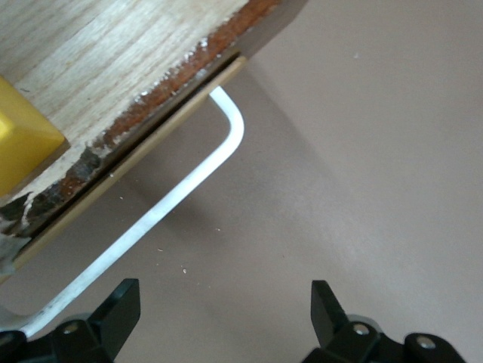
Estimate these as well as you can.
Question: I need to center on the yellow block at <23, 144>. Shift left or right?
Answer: To bring the tool in line with the yellow block at <23, 144>, nudge it left.

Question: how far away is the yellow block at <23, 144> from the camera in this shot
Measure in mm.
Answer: Looking through the camera, the yellow block at <23, 144> is about 144 millimeters away.

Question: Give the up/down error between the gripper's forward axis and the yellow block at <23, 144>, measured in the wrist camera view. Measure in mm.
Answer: Seen from the wrist camera, the yellow block at <23, 144> sits off the gripper axis vertically, at 83 millimeters up.

